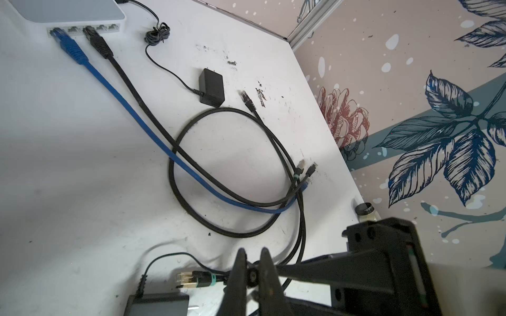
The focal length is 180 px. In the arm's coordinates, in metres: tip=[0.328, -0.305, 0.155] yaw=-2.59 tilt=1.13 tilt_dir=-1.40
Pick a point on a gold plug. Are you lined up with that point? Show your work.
Gold plug: at (187, 280)
Going straight down, the gripper lands at: (169, 262)
Gap right in the picture ≈ 0.018 m
Gap up in the picture ≈ -0.016 m
Picture right, in the arm's axes = (cos(yaw), sin(yaw)) = (cos(-2.59), sin(-2.59)) = (-0.852, -0.524)
Picture up, in the arm's axes = (-sin(yaw), cos(yaw)) = (0.524, -0.852)
Move = gap right × picture right + gap up × picture up = 0.018 × (-0.852, -0.524) + (-0.016) × (0.524, -0.852) = (-0.024, 0.004) m
Target = tip + move = (0.328, -0.305) + (-0.024, 0.004) = (0.304, -0.301) m
Distance to move = √((-0.024)² + 0.004²) = 0.024 m
Lined up (within 0.02 m)? 0.024 ≥ 0.02, so no
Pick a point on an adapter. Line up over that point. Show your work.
Adapter: at (159, 303)
Going straight down, the gripper lands at: (169, 262)
Gap right in the picture ≈ -0.009 m
Gap up in the picture ≈ -0.030 m
Picture right, in the arm's axes = (cos(yaw), sin(yaw)) = (cos(-2.59), sin(-2.59)) = (-0.852, -0.524)
Picture up, in the arm's axes = (-sin(yaw), cos(yaw)) = (0.524, -0.852)
Move = gap right × picture right + gap up × picture up = -0.009 × (-0.852, -0.524) + (-0.030) × (0.524, -0.852) = (-0.008, 0.030) m
Target = tip + move = (0.328, -0.305) + (-0.008, 0.030) = (0.320, -0.275) m
Distance to move = √((-0.008)² + 0.030²) = 0.031 m
Lined up before moving (within 0.02 m)? 0.031 ≥ 0.02, so no
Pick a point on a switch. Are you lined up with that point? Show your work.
Switch: at (82, 16)
Going straight down, the gripper lands at: (169, 262)
Gap right in the picture ≈ -0.154 m
Gap up in the picture ≈ 0.229 m
Picture right, in the arm's axes = (cos(yaw), sin(yaw)) = (cos(-2.59), sin(-2.59)) = (-0.852, -0.524)
Picture up, in the arm's axes = (-sin(yaw), cos(yaw)) = (0.524, -0.852)
Move = gap right × picture right + gap up × picture up = -0.154 × (-0.852, -0.524) + 0.229 × (0.524, -0.852) = (0.251, -0.114) m
Target = tip + move = (0.328, -0.305) + (0.251, -0.114) = (0.579, -0.419) m
Distance to move = √(0.251² + (-0.114)²) = 0.276 m
Lined up (within 0.02 m)? 0.276 ≥ 0.02, so no
